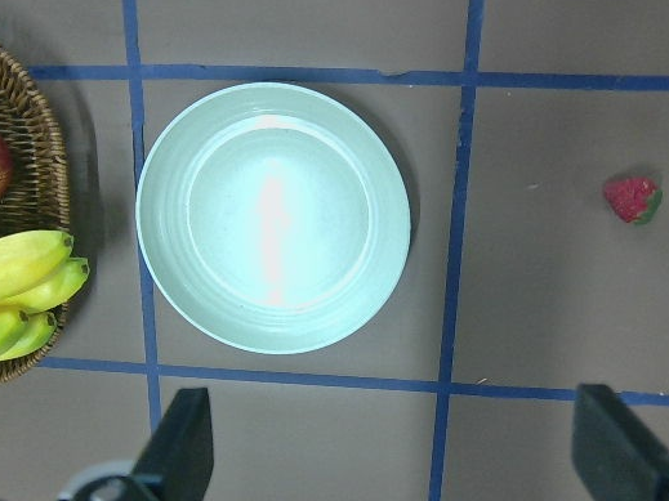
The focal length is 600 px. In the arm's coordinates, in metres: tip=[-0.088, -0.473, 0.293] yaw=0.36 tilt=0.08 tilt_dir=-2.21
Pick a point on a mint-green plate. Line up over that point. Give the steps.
Mint-green plate: pixel (273, 209)
Spot straight below the gripper: (398, 211)
Offset right in the picture ≈ -0.092 m
Offset up in the picture ≈ 0.000 m
Picture right, in the arm's axes = (cos(yaw), sin(yaw)) = (cos(0.36), sin(0.36)) = (0.936, 0.352)
Picture up, in the arm's axes = (-sin(yaw), cos(yaw)) = (-0.352, 0.936)
Move = offset right × picture right + offset up × picture up = -0.092 × (0.936, 0.352) + 0.000 × (-0.352, 0.936) = (-0.086, -0.032) m
New position = tip + move = (-0.088, -0.473) + (-0.086, -0.032) = (-0.174, -0.505) m
Length of the move = √((-0.086)² + (-0.032)²) = 0.092 m
Lined up before the move (within 0.02 m)? 0.092 ≥ 0.02, so no
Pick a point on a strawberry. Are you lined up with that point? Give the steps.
Strawberry: pixel (634, 196)
Spot straight below the gripper: (398, 211)
Offset right in the picture ≈ 0.158 m
Offset up in the picture ≈ 0.011 m
Picture right, in the arm's axes = (cos(yaw), sin(yaw)) = (cos(0.36), sin(0.36)) = (0.936, 0.352)
Picture up, in the arm's axes = (-sin(yaw), cos(yaw)) = (-0.352, 0.936)
Move = offset right × picture right + offset up × picture up = 0.158 × (0.936, 0.352) + 0.011 × (-0.352, 0.936) = (0.144, 0.066) m
New position = tip + move = (-0.088, -0.473) + (0.144, 0.066) = (0.056, -0.407) m
Length of the move = √(0.144² + 0.066²) = 0.158 m
Lined up (within 0.02 m)? 0.158 ≥ 0.02, so no
